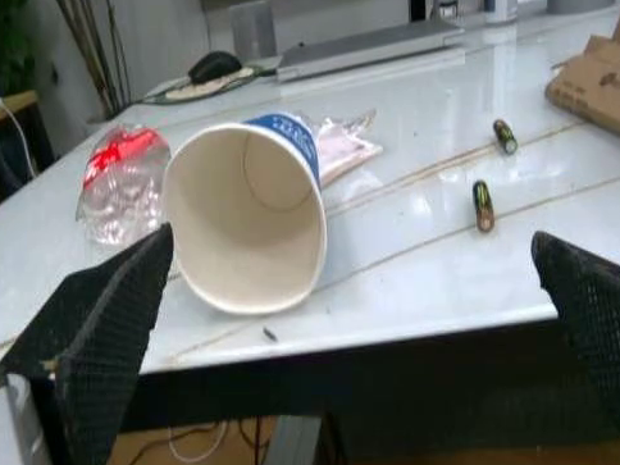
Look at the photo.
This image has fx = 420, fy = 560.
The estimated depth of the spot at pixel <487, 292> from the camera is 22.0 centimetres.
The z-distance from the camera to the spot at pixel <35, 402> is 7.1 centimetres.
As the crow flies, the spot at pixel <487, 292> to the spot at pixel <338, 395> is 9.0 centimetres.
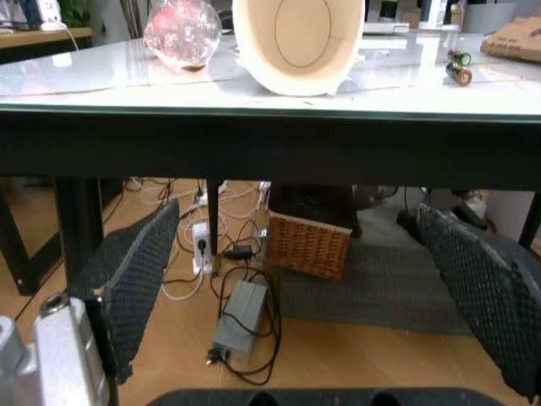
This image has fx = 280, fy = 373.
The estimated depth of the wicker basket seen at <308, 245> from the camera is 102.5 centimetres.
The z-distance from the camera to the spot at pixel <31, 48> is 114.7 centimetres.
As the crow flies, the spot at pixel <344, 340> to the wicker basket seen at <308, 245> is 30.0 centimetres.
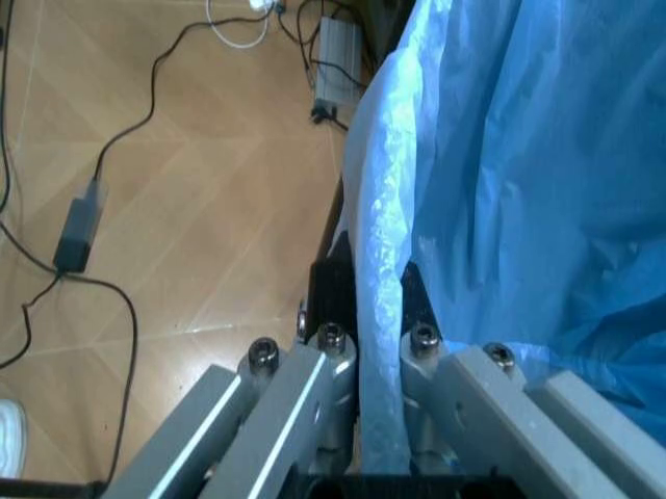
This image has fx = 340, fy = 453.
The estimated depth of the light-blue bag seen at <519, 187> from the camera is 18.6 centimetres.
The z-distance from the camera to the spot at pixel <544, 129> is 17.1 centimetres.
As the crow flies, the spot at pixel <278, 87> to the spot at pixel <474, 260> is 92.4 centimetres.
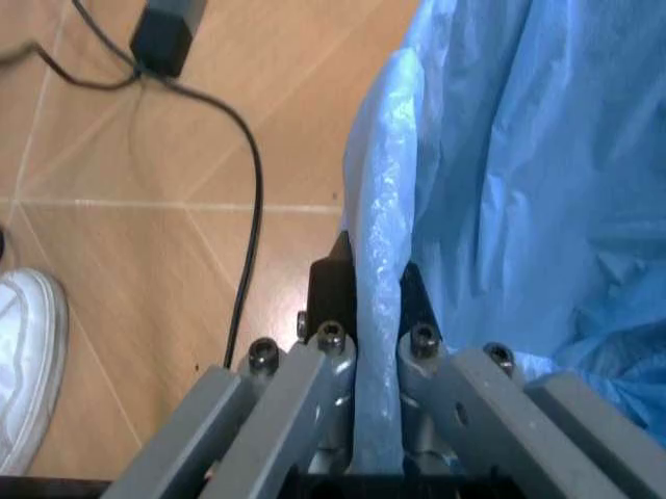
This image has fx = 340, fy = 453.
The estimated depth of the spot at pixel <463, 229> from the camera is 21.2 centimetres.
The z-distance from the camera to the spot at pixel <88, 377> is 33.2 centimetres.
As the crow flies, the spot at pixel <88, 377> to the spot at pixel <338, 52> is 38.7 centimetres.
